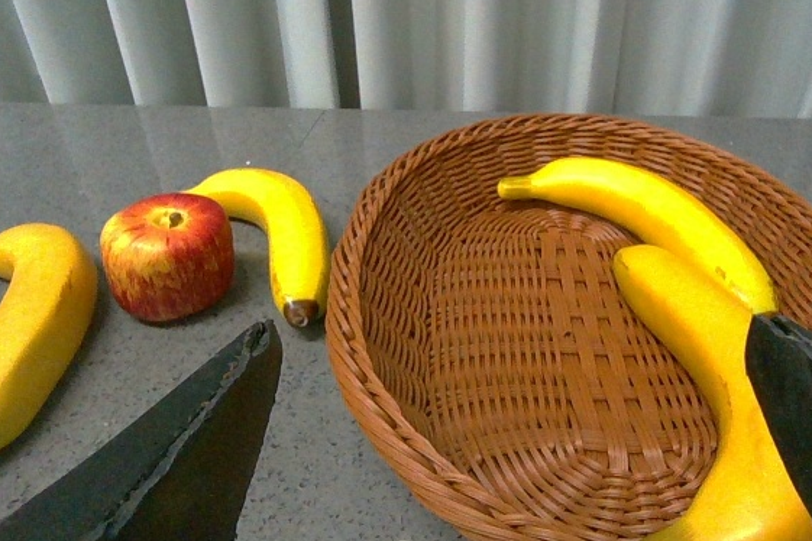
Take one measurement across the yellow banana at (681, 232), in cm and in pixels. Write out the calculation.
True size ≈ 15.8 cm
Opposite edges: (540, 168), (764, 270)
Size in the image = √((764 - 540)² + (270 - 168)²) = 246 px
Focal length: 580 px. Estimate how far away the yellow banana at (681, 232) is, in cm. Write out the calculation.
Depth = focal length × true size / size in the image = 580 × 15.8 / 246 = 37.3 cm
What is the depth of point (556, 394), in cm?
27.4
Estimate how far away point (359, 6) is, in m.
0.59
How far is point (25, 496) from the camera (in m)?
0.24
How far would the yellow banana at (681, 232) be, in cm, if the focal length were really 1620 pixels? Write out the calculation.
Depth = focal length × true size / size in the image = 1620 × 15.8 / 246 = 104.0 cm
